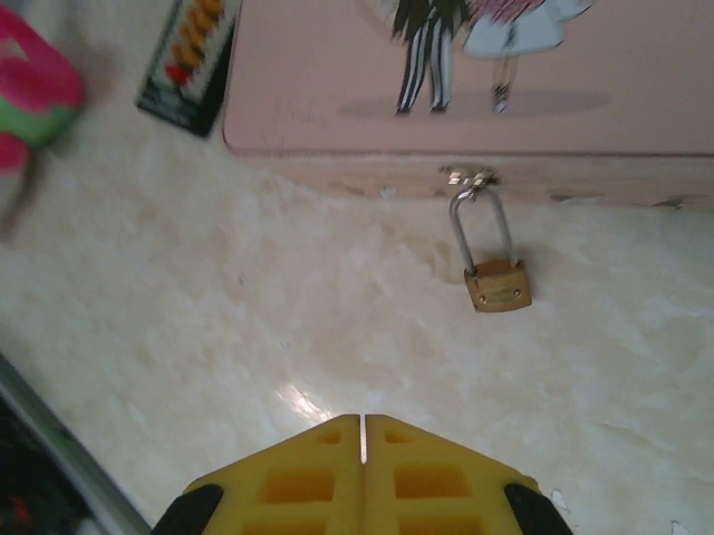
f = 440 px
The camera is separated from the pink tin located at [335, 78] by 19.2 centimeters.
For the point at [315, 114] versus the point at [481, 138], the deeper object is the point at [315, 114].
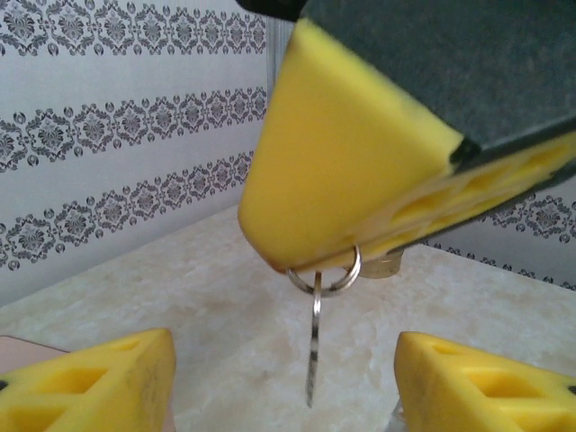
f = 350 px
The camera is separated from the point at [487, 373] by 7.1 centimeters.
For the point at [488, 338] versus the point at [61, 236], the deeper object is the point at [61, 236].
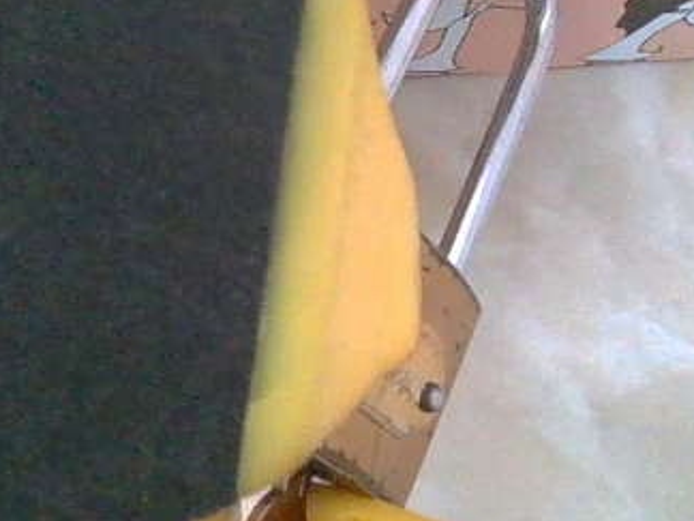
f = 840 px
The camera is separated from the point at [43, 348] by 3.8 centimeters.
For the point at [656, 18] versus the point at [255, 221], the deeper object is the point at [656, 18].
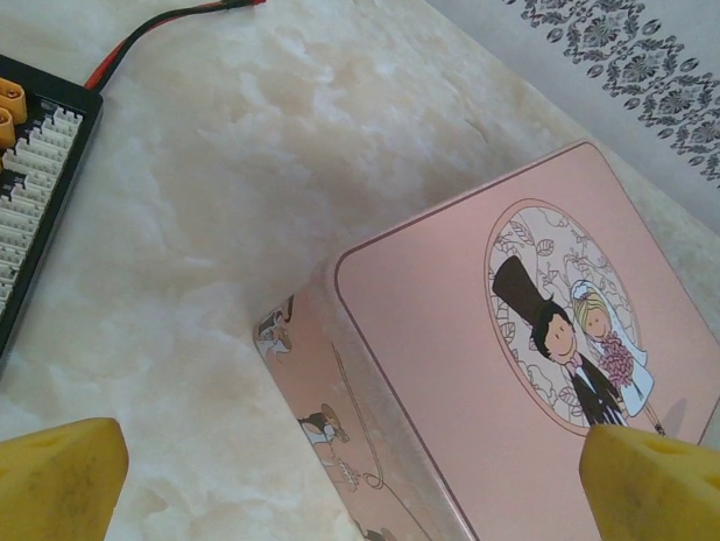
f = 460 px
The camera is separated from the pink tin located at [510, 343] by 19.7 centimeters.
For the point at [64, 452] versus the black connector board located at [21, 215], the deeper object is the black connector board located at [21, 215].
